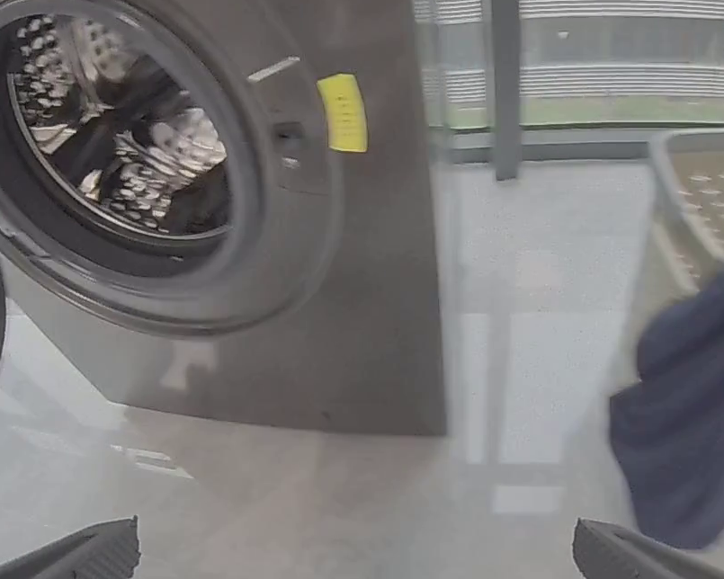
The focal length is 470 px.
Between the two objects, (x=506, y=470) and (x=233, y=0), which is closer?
(x=233, y=0)

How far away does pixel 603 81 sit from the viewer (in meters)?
0.959

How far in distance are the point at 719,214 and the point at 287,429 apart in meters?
0.663

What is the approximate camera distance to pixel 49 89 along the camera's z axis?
0.574 m

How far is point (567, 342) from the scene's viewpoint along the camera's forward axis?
700mm

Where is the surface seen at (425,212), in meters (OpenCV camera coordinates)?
(0.047, -0.057, 0.340)

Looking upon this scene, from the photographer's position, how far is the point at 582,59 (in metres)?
0.934

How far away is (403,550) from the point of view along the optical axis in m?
0.533

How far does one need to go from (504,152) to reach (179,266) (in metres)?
0.749

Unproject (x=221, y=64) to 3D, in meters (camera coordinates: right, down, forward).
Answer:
(-0.093, -0.151, 0.285)

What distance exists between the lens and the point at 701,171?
45.8 cm

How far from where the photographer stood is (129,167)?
26.97 inches

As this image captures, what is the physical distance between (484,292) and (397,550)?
450mm

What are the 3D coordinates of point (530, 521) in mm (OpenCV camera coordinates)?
(210, 288, 528)

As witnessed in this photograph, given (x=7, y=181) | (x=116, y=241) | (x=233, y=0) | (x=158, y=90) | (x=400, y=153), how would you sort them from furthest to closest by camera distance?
(x=158, y=90) > (x=116, y=241) > (x=7, y=181) > (x=400, y=153) > (x=233, y=0)

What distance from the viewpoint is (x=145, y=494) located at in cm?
63.6

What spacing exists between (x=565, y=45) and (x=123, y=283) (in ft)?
3.263

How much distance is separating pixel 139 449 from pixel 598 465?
0.689m

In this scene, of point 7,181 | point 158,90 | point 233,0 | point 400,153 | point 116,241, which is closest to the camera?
point 233,0

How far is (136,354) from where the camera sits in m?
0.586

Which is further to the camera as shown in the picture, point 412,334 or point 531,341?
point 531,341

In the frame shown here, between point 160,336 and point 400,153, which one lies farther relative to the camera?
point 160,336

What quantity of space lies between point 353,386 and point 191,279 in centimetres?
22.2
